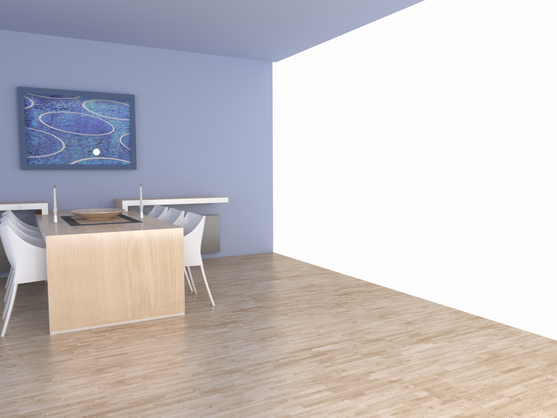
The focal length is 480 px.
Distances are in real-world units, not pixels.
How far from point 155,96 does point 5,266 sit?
103 inches

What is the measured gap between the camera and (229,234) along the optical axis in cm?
664

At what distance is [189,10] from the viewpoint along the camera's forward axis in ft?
15.0

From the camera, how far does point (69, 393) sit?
8.40ft

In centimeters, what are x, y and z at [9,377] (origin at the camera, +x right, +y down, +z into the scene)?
(-154, 96, 276)

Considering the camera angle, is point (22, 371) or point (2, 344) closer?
point (22, 371)

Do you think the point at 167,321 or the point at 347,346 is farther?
the point at 167,321

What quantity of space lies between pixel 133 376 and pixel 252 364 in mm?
693

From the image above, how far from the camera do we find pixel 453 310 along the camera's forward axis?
13.3 ft

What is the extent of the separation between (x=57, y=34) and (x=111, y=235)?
118 inches

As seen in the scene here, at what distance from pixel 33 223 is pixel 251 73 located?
11.0 ft

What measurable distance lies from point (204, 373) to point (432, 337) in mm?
1621

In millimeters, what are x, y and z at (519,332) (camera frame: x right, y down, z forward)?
(1741, 895, 3488)

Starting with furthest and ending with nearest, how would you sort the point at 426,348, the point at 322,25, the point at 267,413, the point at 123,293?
the point at 322,25
the point at 123,293
the point at 426,348
the point at 267,413

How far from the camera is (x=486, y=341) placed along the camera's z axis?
331cm

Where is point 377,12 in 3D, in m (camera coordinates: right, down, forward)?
(0.96, -1.90, 4.68)

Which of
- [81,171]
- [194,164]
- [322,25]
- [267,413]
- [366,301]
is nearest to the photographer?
[267,413]

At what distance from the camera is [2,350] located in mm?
3181

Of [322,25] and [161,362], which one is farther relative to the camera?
[322,25]

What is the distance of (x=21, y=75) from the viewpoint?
5.32 m

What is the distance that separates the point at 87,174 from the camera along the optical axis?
5.71 meters

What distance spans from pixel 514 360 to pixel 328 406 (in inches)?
52.7

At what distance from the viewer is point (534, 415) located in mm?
2314
